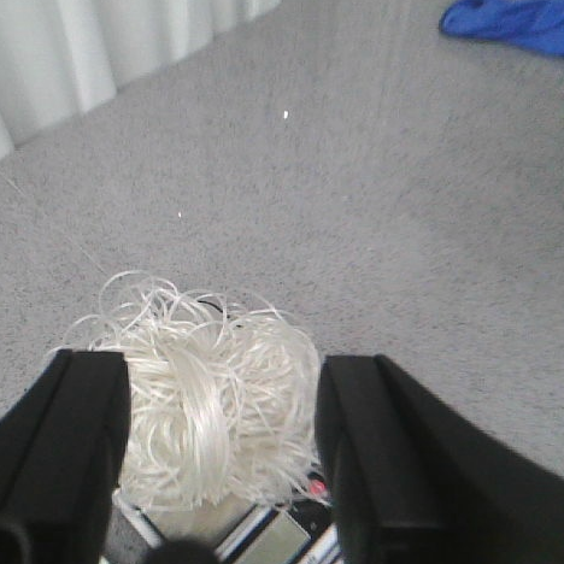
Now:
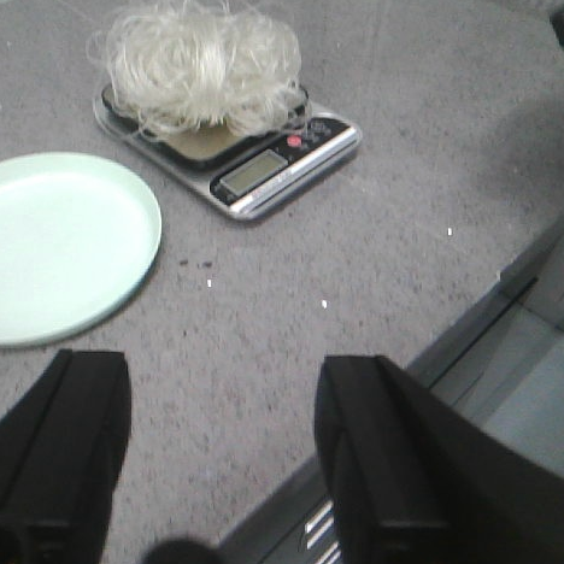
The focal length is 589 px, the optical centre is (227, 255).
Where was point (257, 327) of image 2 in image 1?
out of view
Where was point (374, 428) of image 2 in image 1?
on the gripper
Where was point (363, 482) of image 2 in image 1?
on the gripper
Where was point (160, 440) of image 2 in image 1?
out of view
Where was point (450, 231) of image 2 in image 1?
out of view
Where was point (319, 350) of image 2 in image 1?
out of view
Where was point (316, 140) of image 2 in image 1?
hidden
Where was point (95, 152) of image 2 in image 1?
hidden
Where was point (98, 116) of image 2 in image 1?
hidden
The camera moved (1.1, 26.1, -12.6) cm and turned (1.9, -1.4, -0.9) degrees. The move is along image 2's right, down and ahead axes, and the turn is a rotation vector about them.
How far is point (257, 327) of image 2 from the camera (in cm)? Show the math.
Match in image 1: out of view, so can't triangulate
Depth: about 38.5 cm
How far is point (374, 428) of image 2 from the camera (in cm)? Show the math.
Match in image 1: it moves with the camera, so can't triangulate
Depth: about 9.2 cm
